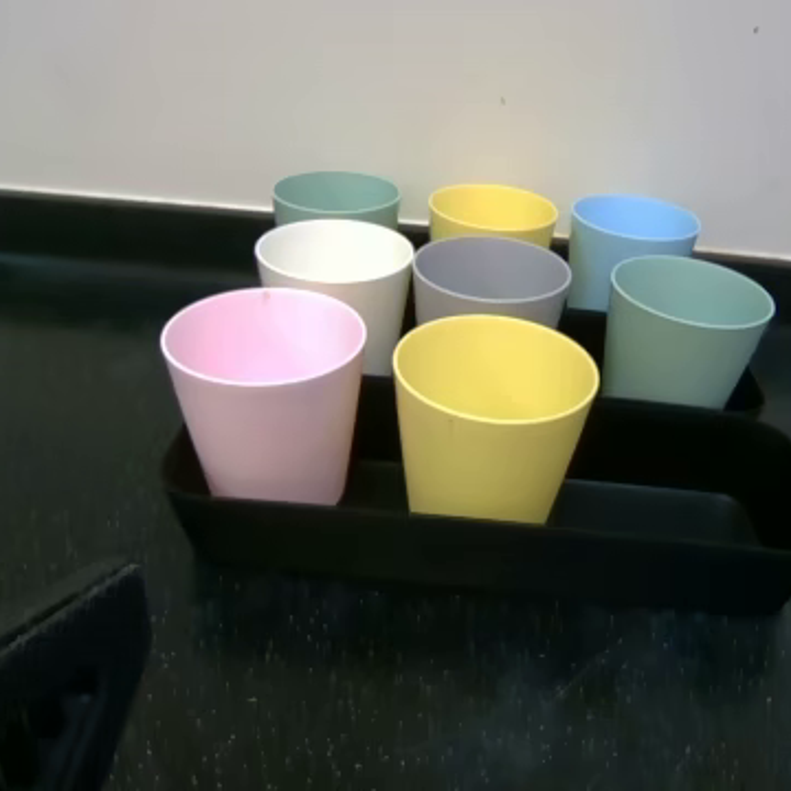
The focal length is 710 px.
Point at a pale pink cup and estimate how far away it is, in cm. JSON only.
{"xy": [260, 343], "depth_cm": 29.7}
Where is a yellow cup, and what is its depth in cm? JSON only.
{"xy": [495, 374], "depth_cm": 29.4}
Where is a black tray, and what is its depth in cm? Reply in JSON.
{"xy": [730, 552], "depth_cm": 25.5}
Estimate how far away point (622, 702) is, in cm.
24.7
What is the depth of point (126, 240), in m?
0.498
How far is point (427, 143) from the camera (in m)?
0.464
